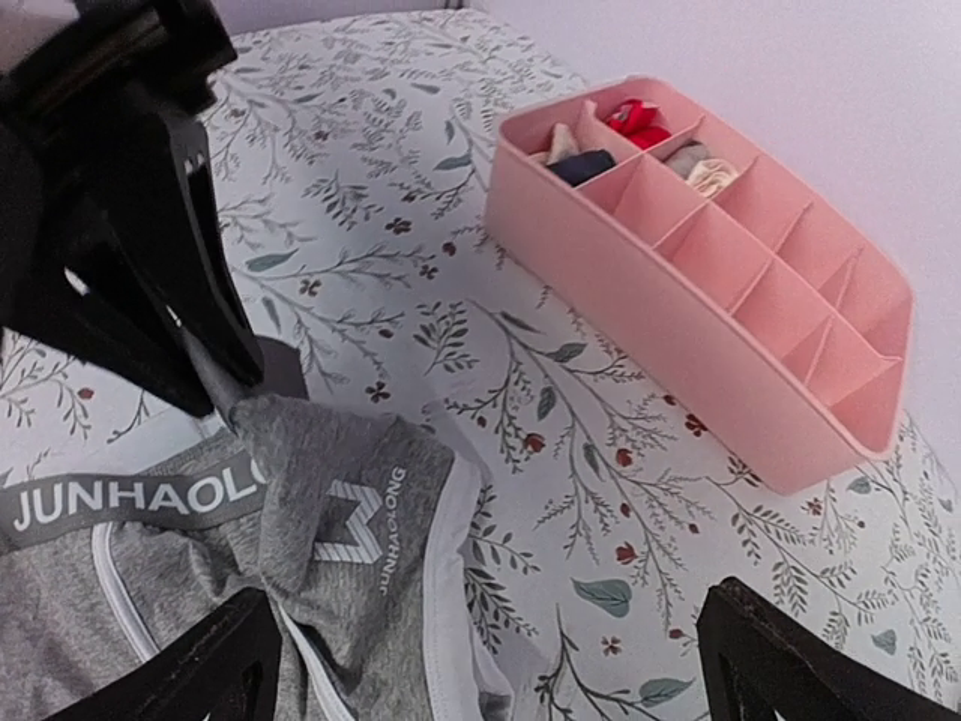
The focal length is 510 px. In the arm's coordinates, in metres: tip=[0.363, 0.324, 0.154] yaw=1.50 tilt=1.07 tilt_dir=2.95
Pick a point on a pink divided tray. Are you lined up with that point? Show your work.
Pink divided tray: pixel (792, 329)
Where the gripper would land if it went straight down: (437, 644)
Offset right in the image ≈ 0.246 m
Offset up in the image ≈ 0.185 m
Image right, in the arm's axes = (cos(yaw), sin(yaw)) = (cos(1.50), sin(1.50)) = (0.071, 0.997)
Image up, in the arm's axes = (-sin(yaw), cos(yaw)) = (-0.997, 0.071)
Move = offset right * image right + offset up * image up = 0.246 * (0.071, 0.997) + 0.185 * (-0.997, 0.071) = (-0.167, 0.258) m
Target = tip + move = (0.363, 0.324) + (-0.167, 0.258) = (0.196, 0.582) m
Length of the move = sqrt((-0.167)^2 + 0.258^2) = 0.307 m
Lined up (within 0.02 m)? 0.307 >= 0.02, so no
